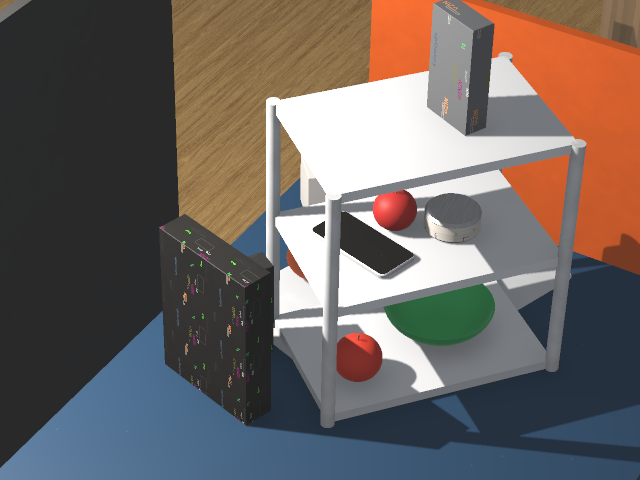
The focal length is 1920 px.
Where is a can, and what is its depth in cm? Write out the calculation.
Location: (452, 218)
Endpoints: (424, 218), (480, 218)
Apparent size = 480 − 424 = 56 px
Real size ≈ 8.2 cm
Distance from the camera = focal length × real size ÷ apparent size = 1920 × 8.2 ÷ 56 = 281.1 cm
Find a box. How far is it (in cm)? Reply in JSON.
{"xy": [460, 65], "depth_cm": 264.2}
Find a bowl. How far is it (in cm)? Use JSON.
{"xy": [444, 316], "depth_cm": 300.4}
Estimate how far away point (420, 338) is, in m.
2.91
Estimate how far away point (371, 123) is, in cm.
271.6
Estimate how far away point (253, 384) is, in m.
2.79
